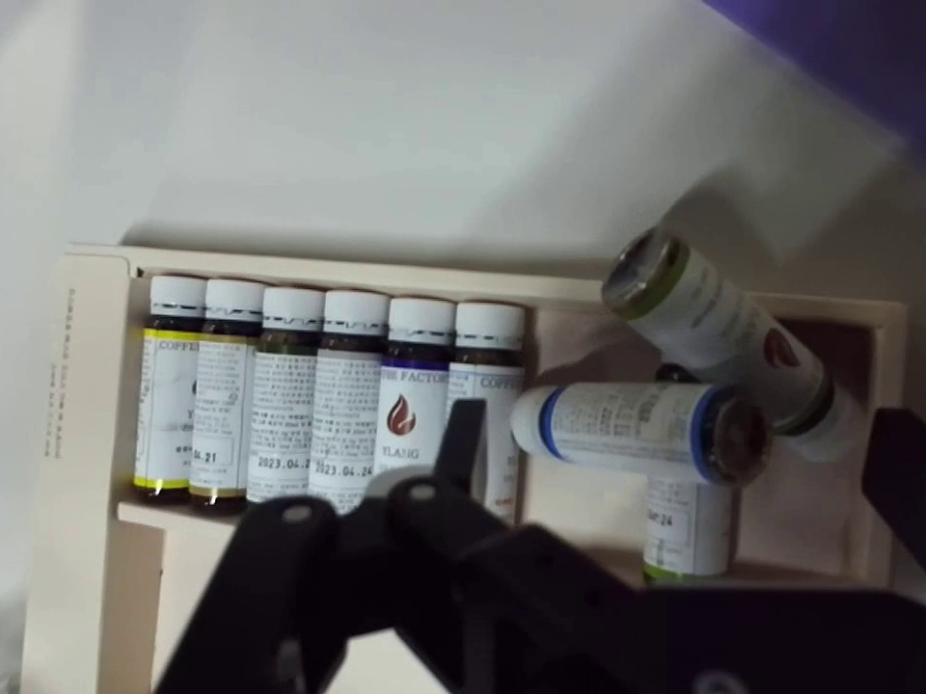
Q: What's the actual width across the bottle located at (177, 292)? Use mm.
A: 18 millimeters.
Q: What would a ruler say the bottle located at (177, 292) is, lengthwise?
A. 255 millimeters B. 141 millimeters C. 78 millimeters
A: C. 78 millimeters
